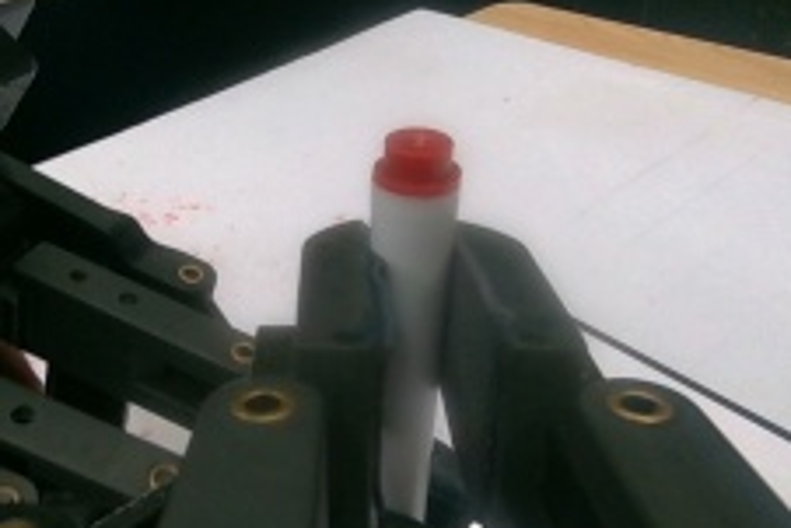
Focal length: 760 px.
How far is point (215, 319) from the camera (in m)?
0.131
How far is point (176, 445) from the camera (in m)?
0.266
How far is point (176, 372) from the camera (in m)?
0.129
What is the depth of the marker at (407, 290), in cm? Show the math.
Real size ≈ 5.1 cm
Opposite edges: (389, 509), (421, 126)
Size in the image = √((421 - 389)² + (509 - 126)²) = 384 px
Depth = focal length × real size / size in the image = 760 × 5.1 / 384 = 10.1 cm
